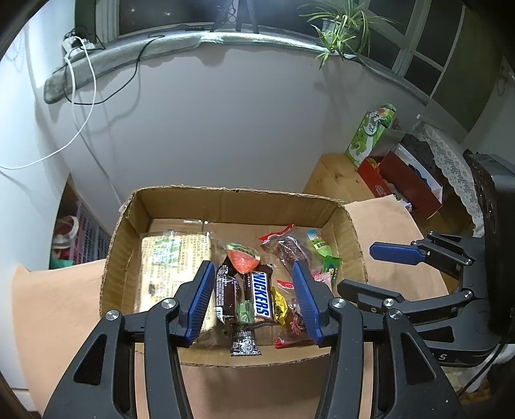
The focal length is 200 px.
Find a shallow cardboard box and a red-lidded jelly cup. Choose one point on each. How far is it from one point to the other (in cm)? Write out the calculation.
Shallow cardboard box: at (238, 201), depth ≈ 22.8 cm
Red-lidded jelly cup: at (243, 259), depth ≈ 20.8 cm
Offset in the image plane ≈ 6.4 cm
Depth offset = 22.8 − 20.8 = 2.0 cm
Distance = √(offset in the image plane² + depth offset²) = √(6.4² + 2.0²) = 6.7 cm
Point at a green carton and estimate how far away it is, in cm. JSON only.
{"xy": [369, 135], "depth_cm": 66.4}
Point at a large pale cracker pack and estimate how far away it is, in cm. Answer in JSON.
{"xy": [173, 258], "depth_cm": 18.5}
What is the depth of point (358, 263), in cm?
19.3
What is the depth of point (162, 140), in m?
0.501
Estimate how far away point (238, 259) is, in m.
0.206
